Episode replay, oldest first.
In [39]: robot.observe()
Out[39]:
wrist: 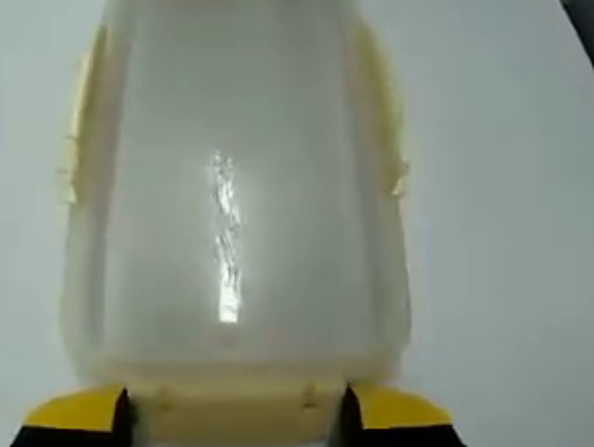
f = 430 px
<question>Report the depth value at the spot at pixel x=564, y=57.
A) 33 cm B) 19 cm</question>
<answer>B</answer>
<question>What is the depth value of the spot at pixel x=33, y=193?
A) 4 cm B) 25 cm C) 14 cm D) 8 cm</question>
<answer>C</answer>
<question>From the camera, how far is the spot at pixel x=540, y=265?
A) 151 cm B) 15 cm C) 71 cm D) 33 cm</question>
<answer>B</answer>
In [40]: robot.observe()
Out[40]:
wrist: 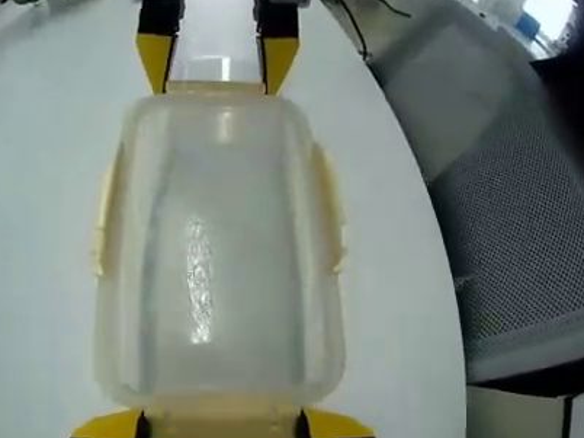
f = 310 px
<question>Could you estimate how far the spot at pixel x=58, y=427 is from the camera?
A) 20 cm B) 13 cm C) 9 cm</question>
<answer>B</answer>
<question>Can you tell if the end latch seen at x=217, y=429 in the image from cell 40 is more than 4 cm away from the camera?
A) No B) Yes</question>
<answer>B</answer>
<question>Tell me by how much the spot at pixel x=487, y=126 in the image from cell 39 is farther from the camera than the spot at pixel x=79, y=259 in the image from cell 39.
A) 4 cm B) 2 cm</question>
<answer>A</answer>
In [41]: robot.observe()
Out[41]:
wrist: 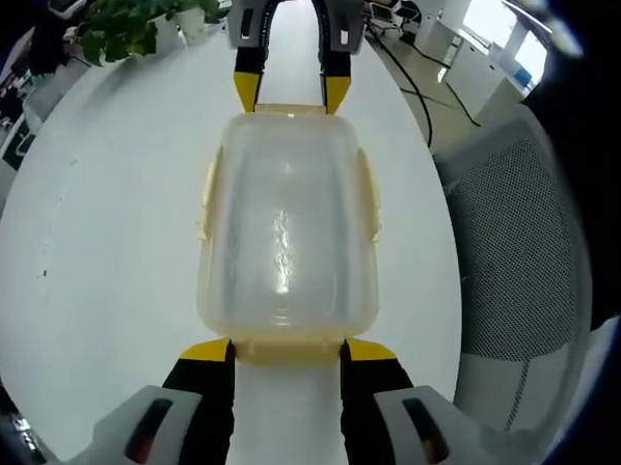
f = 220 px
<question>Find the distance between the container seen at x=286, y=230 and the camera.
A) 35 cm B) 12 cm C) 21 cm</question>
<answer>C</answer>
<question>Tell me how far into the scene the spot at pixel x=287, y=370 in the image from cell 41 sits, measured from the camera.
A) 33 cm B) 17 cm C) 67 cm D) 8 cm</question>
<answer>B</answer>
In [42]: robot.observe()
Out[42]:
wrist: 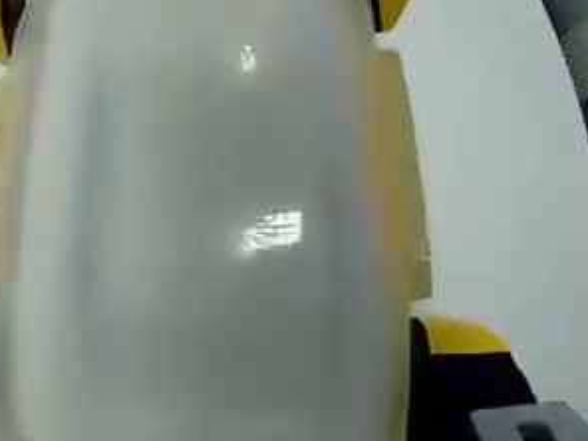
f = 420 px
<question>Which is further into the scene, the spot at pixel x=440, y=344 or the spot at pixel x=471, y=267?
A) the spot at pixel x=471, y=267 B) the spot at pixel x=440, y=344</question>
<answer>A</answer>
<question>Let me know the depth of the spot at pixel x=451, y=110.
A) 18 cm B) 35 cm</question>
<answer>A</answer>
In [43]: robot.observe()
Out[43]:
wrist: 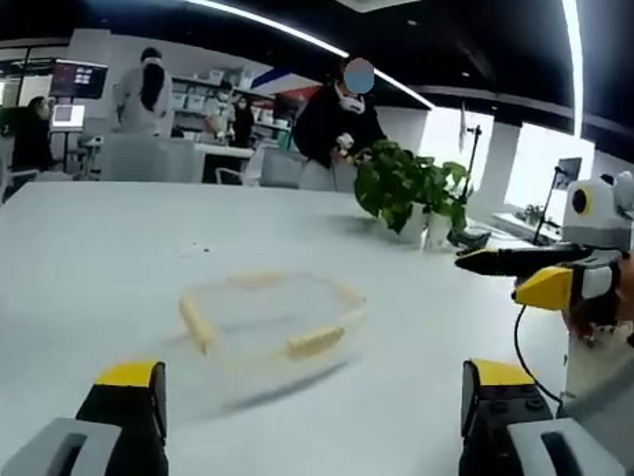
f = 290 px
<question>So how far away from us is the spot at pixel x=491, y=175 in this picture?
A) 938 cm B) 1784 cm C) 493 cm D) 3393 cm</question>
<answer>C</answer>
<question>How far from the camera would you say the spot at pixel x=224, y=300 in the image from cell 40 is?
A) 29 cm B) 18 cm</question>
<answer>B</answer>
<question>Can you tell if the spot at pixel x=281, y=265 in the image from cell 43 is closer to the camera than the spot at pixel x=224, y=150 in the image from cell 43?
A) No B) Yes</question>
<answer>B</answer>
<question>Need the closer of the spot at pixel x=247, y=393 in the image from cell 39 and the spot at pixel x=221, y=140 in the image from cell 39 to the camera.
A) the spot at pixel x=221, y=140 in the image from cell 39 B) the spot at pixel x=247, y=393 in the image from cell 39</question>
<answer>B</answer>
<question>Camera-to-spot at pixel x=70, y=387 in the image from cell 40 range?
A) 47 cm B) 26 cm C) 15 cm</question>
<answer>C</answer>
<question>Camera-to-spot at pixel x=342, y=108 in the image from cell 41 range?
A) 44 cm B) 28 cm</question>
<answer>B</answer>
